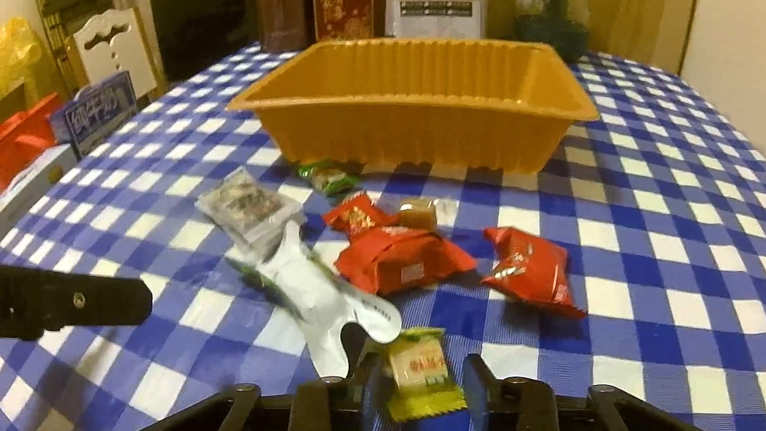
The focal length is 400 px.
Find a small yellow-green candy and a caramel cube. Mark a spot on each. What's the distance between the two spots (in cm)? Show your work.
Small yellow-green candy: pixel (423, 370), depth: about 16.2 cm
Caramel cube: pixel (418, 214), depth: about 22.9 cm
Gap across the image: about 7.4 cm
Depth gap = 22.9 - 16.2 = 6.7 cm
Total distance = sqrt(gap across the image^2 + depth gap^2) = sqrt(7.4^2 + 6.7^2) = 10.0 cm
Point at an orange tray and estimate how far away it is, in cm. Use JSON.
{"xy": [423, 61], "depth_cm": 39.8}
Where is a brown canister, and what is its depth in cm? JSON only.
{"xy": [283, 0], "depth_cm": 52.9}
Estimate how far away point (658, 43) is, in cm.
56.7
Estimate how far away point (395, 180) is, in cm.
29.1
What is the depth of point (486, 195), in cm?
27.5
